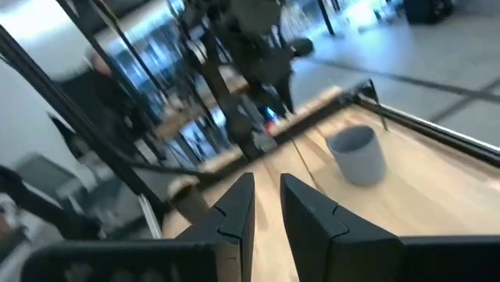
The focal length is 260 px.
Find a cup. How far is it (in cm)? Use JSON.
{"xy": [353, 144], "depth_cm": 51.2}
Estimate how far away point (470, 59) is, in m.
2.135
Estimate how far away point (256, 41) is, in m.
0.377
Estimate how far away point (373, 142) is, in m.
0.431
